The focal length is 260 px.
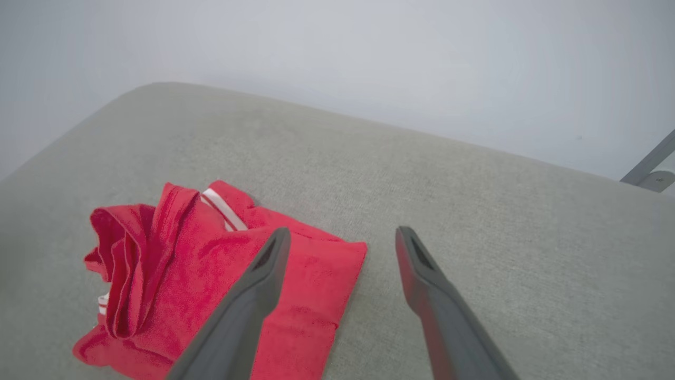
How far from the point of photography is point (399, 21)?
1.424 ft

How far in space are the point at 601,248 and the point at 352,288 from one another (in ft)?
0.819

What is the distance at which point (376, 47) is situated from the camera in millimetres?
483

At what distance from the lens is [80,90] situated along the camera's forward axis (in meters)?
0.810

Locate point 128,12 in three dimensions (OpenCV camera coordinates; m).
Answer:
(-0.553, -0.470, 0.662)

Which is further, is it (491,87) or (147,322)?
(491,87)

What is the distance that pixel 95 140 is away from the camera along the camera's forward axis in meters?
0.455

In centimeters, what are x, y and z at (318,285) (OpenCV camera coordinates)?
(-1.4, 7.8, 21.0)

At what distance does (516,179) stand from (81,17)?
3.794ft

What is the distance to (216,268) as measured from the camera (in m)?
0.209

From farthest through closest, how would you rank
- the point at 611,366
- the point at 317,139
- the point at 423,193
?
the point at 317,139
the point at 423,193
the point at 611,366

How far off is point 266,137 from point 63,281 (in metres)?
0.298

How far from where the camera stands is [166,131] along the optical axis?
0.436m

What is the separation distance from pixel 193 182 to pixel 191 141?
100 millimetres

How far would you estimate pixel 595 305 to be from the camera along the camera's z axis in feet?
0.692

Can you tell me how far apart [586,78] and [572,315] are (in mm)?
376

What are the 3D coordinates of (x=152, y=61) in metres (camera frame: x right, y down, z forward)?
(-0.556, -0.386, 0.768)

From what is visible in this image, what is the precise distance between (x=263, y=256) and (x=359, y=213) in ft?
0.663

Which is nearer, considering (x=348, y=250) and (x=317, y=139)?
(x=348, y=250)

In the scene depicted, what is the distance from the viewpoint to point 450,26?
40.9 cm

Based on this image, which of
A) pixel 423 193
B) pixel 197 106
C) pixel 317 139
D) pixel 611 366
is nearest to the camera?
pixel 611 366

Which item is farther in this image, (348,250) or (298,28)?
(298,28)

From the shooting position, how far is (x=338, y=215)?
11.28 inches
